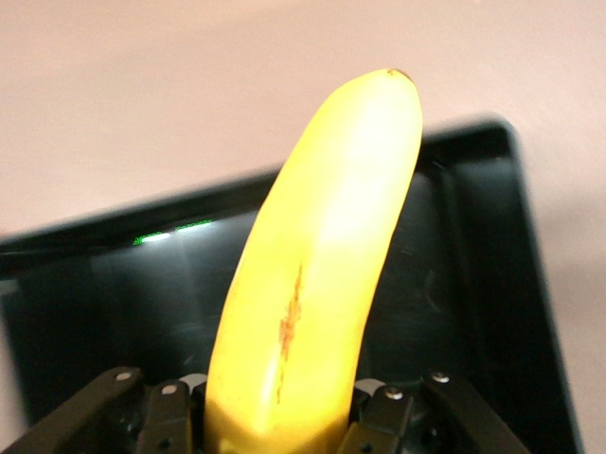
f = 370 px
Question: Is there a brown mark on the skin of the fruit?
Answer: Yes, there is.

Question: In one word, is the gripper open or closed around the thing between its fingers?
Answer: Closed

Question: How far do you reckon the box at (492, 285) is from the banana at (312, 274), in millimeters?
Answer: ~206 mm

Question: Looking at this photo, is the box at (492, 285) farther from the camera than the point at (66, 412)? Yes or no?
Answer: yes

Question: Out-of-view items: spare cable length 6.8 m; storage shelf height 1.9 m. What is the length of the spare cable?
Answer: The spare cable is 6.8 m long.

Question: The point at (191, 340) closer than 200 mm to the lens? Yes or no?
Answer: no

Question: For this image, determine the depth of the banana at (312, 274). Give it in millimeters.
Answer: ~102 mm

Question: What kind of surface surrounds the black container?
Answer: A plain, pale pinkish-beige surface

